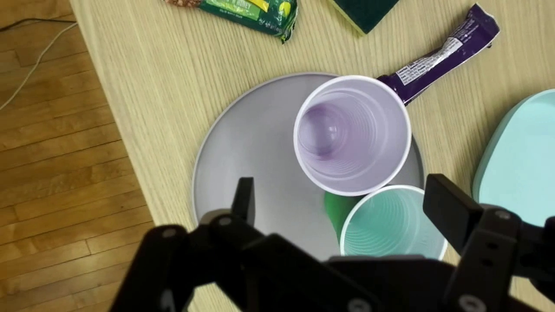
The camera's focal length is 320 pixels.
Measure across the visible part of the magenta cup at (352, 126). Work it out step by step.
Actual span ≈ 9.1 cm
Endpoints: (352, 75), (352, 195)
Span in the image = 195 - 75 = 120 px
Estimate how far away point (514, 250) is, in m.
0.092
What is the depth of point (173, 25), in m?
0.336
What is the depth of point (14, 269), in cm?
109.4
